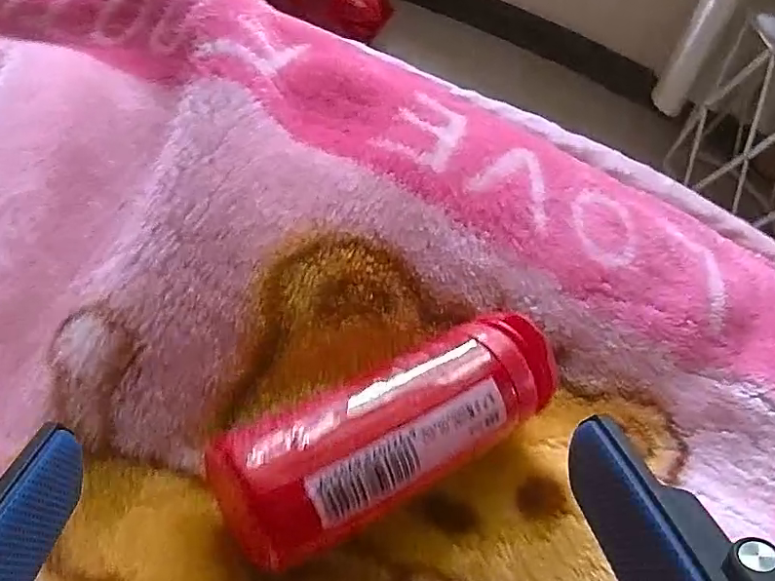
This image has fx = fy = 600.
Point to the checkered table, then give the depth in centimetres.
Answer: I can't see the checkered table here.
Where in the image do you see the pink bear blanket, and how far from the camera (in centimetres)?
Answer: column 123, row 153, 19.0 cm
